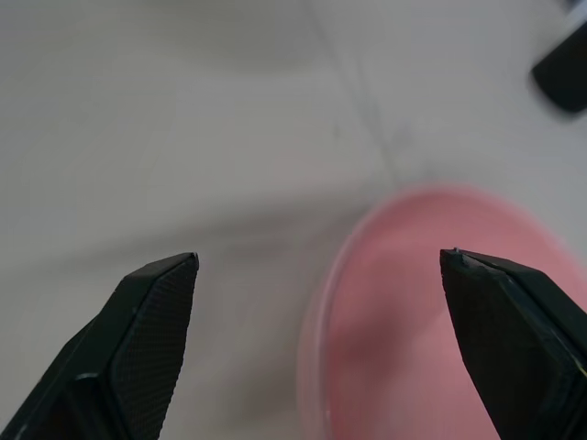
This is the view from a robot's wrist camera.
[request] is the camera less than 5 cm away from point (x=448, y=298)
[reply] no
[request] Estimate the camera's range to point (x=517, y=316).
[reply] approximately 6.6 cm
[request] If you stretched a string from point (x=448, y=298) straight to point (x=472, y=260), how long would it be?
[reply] approximately 1.5 cm
